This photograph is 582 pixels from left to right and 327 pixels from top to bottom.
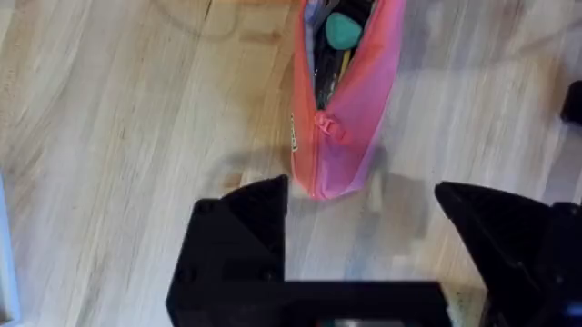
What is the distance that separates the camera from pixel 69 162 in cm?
38.4

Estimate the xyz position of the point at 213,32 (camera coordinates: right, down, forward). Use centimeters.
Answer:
(-8.7, -15.6, 38.3)

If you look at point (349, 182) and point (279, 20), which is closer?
point (349, 182)

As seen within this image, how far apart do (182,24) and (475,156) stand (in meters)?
0.36

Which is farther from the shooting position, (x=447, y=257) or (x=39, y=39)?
(x=39, y=39)

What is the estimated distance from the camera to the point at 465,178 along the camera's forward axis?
0.36 meters

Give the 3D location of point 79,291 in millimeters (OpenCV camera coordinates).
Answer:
(-237, 141, 376)

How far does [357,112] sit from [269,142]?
0.11 metres

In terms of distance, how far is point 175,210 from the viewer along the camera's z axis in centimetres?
37.4

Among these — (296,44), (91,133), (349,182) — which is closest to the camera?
(296,44)

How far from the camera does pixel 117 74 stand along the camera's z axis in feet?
1.27

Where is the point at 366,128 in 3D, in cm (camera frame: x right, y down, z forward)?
(7.7, -3.8, 32.5)

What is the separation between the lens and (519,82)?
0.36m

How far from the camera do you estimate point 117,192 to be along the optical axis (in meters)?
0.38

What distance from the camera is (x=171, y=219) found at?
37.4cm

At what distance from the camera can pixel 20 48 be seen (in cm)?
39.4

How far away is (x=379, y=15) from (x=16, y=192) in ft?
1.44

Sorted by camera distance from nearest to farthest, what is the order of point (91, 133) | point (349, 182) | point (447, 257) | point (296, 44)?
1. point (296, 44)
2. point (349, 182)
3. point (447, 257)
4. point (91, 133)

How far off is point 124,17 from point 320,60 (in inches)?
9.47

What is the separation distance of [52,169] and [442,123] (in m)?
0.45

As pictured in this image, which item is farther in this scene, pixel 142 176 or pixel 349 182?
pixel 142 176

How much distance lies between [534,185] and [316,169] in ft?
0.81

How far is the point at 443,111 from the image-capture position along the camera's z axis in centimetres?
36.5
